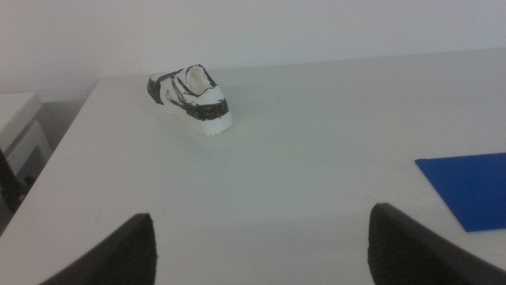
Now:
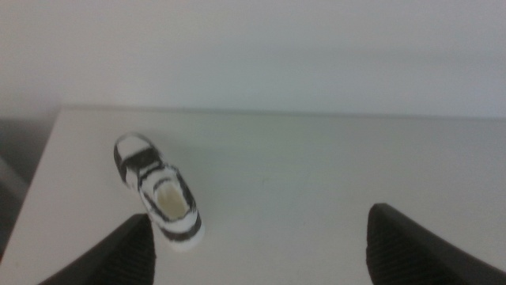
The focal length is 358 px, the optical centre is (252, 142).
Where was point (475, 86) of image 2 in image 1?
[445, 12]
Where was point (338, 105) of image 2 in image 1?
[332, 50]
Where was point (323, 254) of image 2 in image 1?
[339, 127]
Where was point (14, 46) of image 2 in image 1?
[60, 17]
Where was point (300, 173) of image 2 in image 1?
[308, 91]
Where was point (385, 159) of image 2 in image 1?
[384, 80]
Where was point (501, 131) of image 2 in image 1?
[485, 57]
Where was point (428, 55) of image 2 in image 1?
out of view
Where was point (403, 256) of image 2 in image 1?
on the gripper
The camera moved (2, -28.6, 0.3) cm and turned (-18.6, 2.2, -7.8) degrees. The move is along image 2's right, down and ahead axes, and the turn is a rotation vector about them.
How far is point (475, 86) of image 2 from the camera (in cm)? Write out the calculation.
In image 1: (445, 12)
Lens distortion: small
Corrected for the turn = (445, 12) rotated by (18.6, -2.2, 7.8) degrees = (487, -103)
Parallax in y = -103 − 86 = -189 px
Pixels from centre = -103 − 142 = -245 px
Depth = (focal length × move down − pixels from centre × move ahead) / parallax = (358 × (-28.6) − (-245) × 0.3) / (-189) = (-10238.8 − (-73.5)) / (-189) = -10165.3 / (-189) = 53.8 cm
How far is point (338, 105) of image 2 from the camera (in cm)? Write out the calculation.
In image 1: (332, 50)
Lens distortion: small
Corrected for the turn = (332, 50) rotated by (18.6, -2.2, 7.8) degrees = (350, -75)
Parallax in y = -75 − 105 = -180 px
Pixels from centre = -75 − 142 = -217 px
Depth = (focal length × move down − pixels from centre × move ahead) / parallax = (358 × (-28.6) − (-217) × 0.3) / (-180) = (-10238.8 − (-65.1)) / (-180) = -10173.7 / (-180) = 56.5 cm
